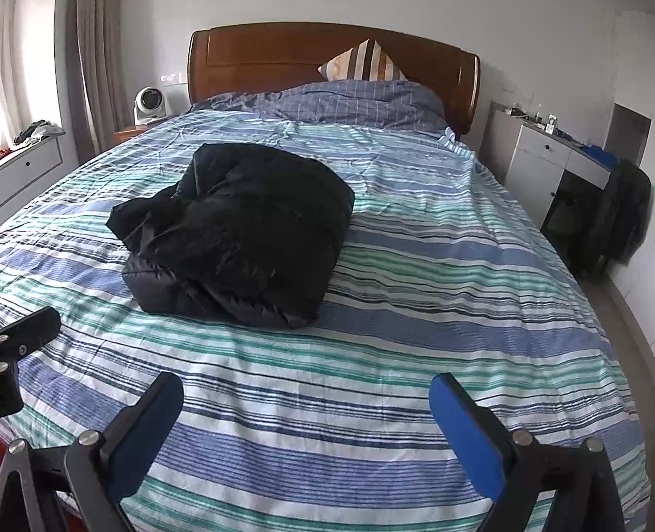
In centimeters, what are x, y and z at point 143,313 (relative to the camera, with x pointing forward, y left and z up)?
(34.2, 24.5, -6.1)

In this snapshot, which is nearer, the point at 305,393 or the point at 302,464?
the point at 302,464

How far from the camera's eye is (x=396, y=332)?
365mm

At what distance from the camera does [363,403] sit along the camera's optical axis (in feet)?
0.92

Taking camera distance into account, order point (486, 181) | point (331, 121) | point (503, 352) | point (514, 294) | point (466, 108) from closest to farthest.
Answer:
1. point (503, 352)
2. point (514, 294)
3. point (486, 181)
4. point (331, 121)
5. point (466, 108)

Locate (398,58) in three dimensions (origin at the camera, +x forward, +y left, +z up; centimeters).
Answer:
(142.0, -43.8, 122.3)

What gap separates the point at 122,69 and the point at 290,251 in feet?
8.39

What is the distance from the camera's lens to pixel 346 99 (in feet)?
4.48

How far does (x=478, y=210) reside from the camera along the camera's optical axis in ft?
2.17

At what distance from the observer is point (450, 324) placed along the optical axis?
0.39m

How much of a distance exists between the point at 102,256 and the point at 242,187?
296 mm

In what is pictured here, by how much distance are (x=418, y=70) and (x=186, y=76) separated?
1.57 metres

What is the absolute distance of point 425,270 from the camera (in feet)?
1.56

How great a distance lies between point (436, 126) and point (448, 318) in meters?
1.30

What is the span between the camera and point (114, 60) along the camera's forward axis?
1449mm

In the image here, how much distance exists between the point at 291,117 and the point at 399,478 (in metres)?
1.48

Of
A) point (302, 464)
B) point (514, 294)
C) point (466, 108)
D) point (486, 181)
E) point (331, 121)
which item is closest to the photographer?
point (302, 464)

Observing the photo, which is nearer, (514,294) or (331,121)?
(514,294)

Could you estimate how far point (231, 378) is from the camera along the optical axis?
0.28 meters

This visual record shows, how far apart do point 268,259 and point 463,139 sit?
78.97 inches

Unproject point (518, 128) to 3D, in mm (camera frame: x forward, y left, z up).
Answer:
(1315, -1094, 786)

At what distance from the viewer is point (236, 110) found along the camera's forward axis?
1420 mm

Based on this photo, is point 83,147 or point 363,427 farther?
point 83,147
